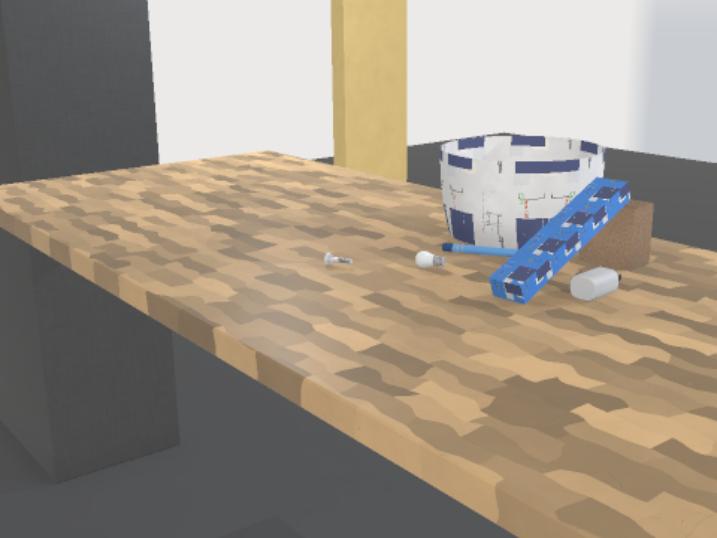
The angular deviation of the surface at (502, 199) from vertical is 5°.
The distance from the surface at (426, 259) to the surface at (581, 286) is 19.0 centimetres.
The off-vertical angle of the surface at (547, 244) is 68°.
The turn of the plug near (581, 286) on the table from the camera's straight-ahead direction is 47°.
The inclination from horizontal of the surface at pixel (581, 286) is 89°.
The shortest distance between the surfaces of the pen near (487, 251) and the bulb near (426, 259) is 6.2 centimetres.
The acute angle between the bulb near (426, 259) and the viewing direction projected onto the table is 66°.
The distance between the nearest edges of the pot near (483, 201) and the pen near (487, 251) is 2.3 centimetres.
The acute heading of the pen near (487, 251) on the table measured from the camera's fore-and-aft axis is 68°.
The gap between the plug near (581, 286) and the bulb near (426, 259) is 15.8 centimetres.
